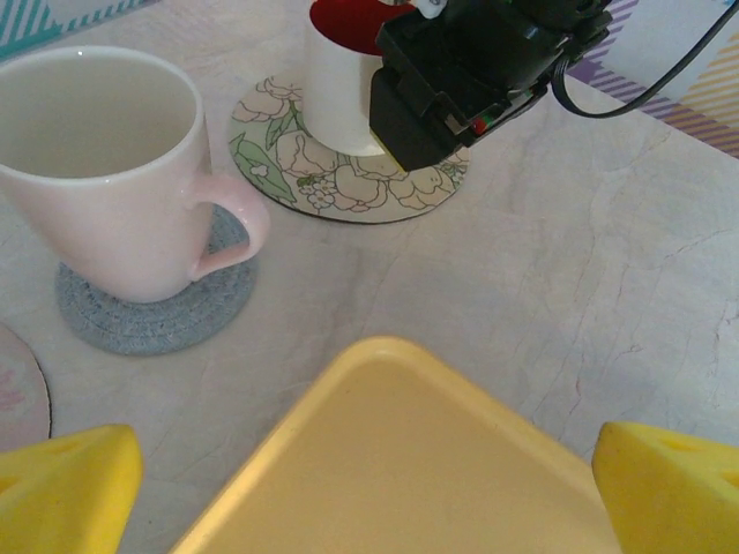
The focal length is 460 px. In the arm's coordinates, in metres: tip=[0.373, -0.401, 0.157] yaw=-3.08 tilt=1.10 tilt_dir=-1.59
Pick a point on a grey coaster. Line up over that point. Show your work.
Grey coaster: at (150, 317)
Where the gripper would land: (323, 535)
Offset right in the image ≈ -0.095 m
Offset up in the image ≈ 0.098 m
Image right, in the arm's axes = (cos(yaw), sin(yaw)) = (cos(-3.08), sin(-3.08)) = (-0.998, -0.062)
Image up, in the arm's axes = (-sin(yaw), cos(yaw)) = (0.062, -0.998)
Move = offset right × image right + offset up × image up = -0.095 × (-0.998, -0.062) + 0.098 × (0.062, -0.998) = (0.101, -0.092) m
New position = tip + move = (0.373, -0.401) + (0.101, -0.092) = (0.474, -0.493) m
Distance to move = √(0.101² + (-0.092)²) = 0.137 m
Lined up to begin with (within 0.02 m)? 0.137 ≥ 0.02, so no
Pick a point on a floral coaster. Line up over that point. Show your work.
Floral coaster: at (289, 162)
Where the gripper would land: (323, 535)
Offset right in the image ≈ -0.034 m
Offset up in the image ≈ 0.228 m
Image right, in the arm's axes = (cos(yaw), sin(yaw)) = (cos(-3.08), sin(-3.08)) = (-0.998, -0.062)
Image up, in the arm's axes = (-sin(yaw), cos(yaw)) = (0.062, -0.998)
Move = offset right × image right + offset up × image up = -0.034 × (-0.998, -0.062) + 0.228 × (0.062, -0.998) = (0.048, -0.225) m
New position = tip + move = (0.373, -0.401) + (0.048, -0.225) = (0.421, -0.626) m
Distance to move = √(0.048² + (-0.225)²) = 0.230 m
Lined up to begin with (within 0.02 m)? 0.230 ≥ 0.02, so no
